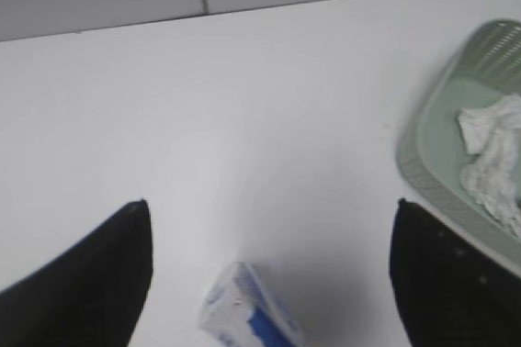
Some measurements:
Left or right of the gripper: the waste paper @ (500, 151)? right
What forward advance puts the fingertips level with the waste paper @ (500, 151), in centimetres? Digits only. 27.7
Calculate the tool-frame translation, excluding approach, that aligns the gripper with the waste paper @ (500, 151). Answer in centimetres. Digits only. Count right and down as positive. (21.2, 10.3)
